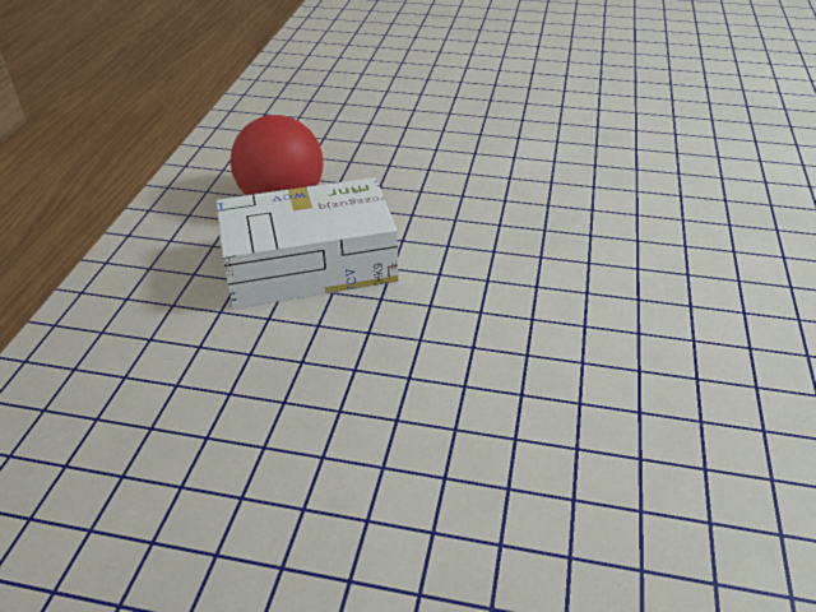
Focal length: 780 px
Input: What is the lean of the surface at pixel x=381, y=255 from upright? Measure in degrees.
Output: Around 0°
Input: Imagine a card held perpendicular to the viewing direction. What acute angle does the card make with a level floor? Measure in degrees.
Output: Around 49°
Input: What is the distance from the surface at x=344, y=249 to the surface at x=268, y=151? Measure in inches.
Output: Around 4.0 inches
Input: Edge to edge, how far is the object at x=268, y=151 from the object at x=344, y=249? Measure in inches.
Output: Around 0.7 inches
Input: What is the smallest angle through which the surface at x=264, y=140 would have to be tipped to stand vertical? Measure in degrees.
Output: Around 56°
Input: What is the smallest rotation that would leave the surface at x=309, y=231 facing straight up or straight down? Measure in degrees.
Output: Around 0°
